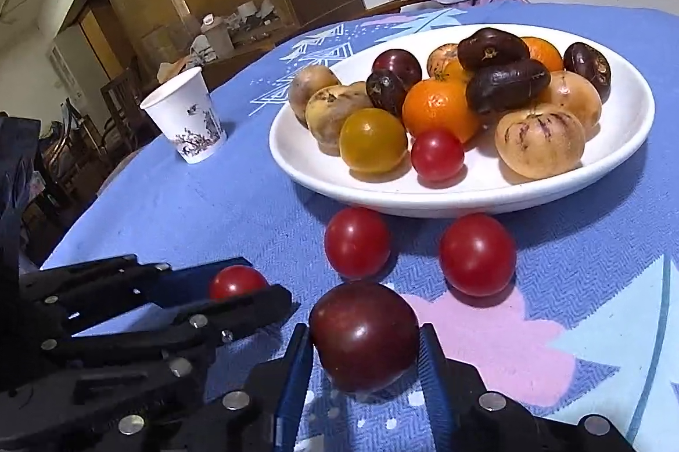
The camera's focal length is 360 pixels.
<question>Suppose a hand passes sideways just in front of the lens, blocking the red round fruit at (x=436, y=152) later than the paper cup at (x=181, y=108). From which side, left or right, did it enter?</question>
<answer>Left.</answer>
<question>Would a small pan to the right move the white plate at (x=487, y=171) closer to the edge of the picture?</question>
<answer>No.</answer>
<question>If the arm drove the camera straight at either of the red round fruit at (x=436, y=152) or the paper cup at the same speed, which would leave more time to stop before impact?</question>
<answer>The paper cup.</answer>
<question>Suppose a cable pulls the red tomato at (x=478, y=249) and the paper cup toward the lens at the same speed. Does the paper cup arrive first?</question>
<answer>No.</answer>
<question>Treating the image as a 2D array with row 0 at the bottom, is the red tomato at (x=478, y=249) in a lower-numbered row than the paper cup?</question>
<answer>Yes.</answer>
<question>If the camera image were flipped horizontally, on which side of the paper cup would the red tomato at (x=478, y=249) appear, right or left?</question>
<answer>Left.</answer>
